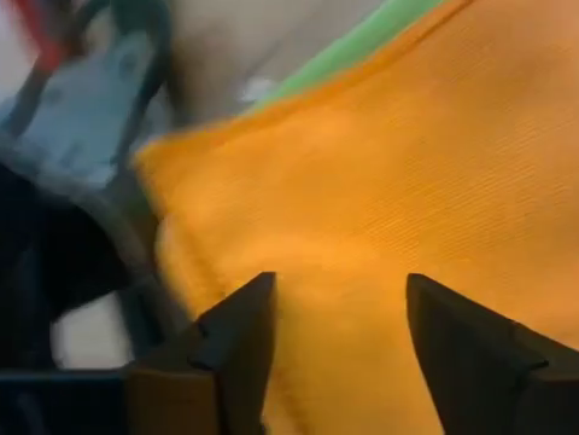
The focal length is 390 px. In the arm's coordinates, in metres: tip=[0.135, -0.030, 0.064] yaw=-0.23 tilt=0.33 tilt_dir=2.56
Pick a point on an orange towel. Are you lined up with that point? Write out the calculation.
Orange towel: pixel (460, 157)
Going straight down, the gripper lands at: (372, 238)
Gap right in the image ≈ 0.031 m
Gap up in the image ≈ 0.033 m
Image right, in the arm's axes = (cos(yaw), sin(yaw)) = (cos(-0.23), sin(-0.23)) = (0.974, -0.228)
Image up, in the arm's axes = (-sin(yaw), cos(yaw)) = (0.228, 0.974)
Move = gap right × image right + gap up × image up = 0.031 × (0.974, -0.228) + 0.033 × (0.228, 0.974) = (0.038, 0.025) m
Goal = tip + move = (0.135, -0.030) + (0.038, 0.025) = (0.173, -0.005) m
Length of the move = √(0.038² + 0.025²) = 0.045 m
Lined up (within 0.02 m)? 0.045 ≥ 0.02, so no
